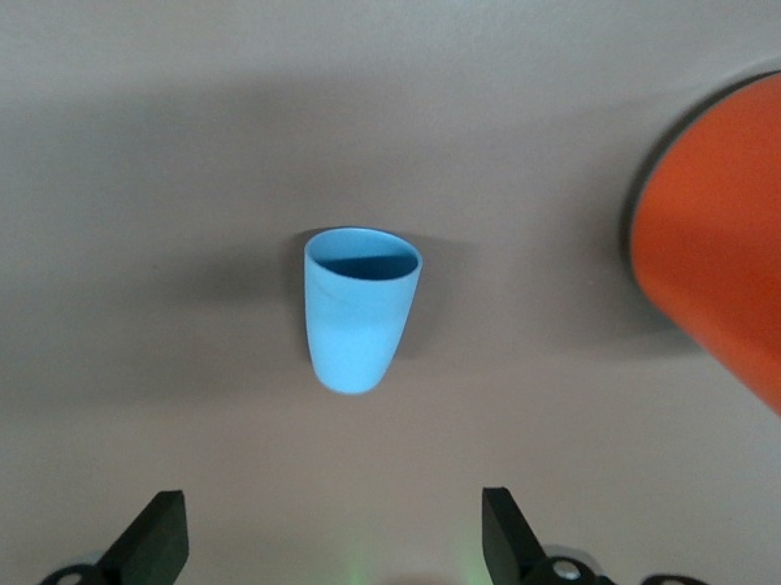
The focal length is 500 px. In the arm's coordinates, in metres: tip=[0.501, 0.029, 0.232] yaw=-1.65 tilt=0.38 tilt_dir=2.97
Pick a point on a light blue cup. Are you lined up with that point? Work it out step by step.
Light blue cup: pixel (348, 293)
Going straight down, the gripper lands at: (356, 283)
Gap right in the picture ≈ -0.004 m
Gap up in the picture ≈ -0.008 m
Picture right, in the arm's axes = (cos(yaw), sin(yaw)) = (cos(-1.65), sin(-1.65)) = (-0.079, -0.997)
Picture up, in the arm's axes = (-sin(yaw), cos(yaw)) = (0.997, -0.079)
Move = gap right × picture right + gap up × picture up = -0.004 × (-0.079, -0.997) + (-0.008) × (0.997, -0.079) = (-0.008, 0.005) m
New position = tip + move = (0.501, 0.029) + (-0.008, 0.005) = (0.493, 0.034) m
Length of the move = √((-0.008)² + 0.005²) = 0.009 m
Lined up (within 0.02 m)? 0.009 < 0.02, so yes
